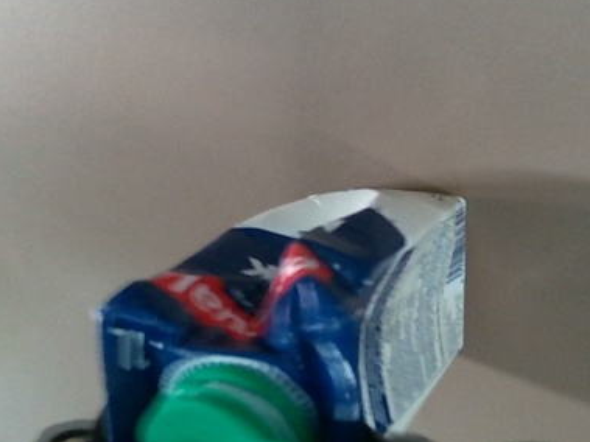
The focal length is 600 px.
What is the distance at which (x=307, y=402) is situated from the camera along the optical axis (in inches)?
4.22

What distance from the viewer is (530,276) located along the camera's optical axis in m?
0.263

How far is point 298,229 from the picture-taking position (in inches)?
6.43

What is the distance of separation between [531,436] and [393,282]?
181mm

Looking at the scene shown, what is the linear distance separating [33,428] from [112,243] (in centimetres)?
31.0

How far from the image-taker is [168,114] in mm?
341

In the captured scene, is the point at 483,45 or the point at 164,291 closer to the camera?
the point at 164,291

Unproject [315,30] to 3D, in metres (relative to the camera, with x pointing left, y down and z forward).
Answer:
(-0.009, -0.087, 0.270)

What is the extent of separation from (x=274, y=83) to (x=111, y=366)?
205 mm

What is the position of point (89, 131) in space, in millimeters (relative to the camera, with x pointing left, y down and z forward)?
(134, -59, 386)

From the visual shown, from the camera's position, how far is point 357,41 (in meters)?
0.262

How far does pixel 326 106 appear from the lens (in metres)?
0.283

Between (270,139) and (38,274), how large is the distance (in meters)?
0.285

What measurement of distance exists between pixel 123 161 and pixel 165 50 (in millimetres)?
87

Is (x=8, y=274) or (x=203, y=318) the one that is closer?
(x=203, y=318)

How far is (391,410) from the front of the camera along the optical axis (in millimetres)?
162

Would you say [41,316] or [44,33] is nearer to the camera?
[44,33]

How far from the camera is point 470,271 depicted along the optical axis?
0.910 ft

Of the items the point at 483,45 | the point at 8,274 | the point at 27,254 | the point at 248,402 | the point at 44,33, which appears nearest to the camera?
the point at 248,402

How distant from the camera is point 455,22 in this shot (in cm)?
23.7

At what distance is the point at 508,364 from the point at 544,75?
0.443 ft

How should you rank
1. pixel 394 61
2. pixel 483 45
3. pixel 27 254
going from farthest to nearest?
pixel 27 254
pixel 394 61
pixel 483 45

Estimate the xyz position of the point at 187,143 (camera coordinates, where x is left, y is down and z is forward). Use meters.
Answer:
(0.062, -0.044, 0.343)
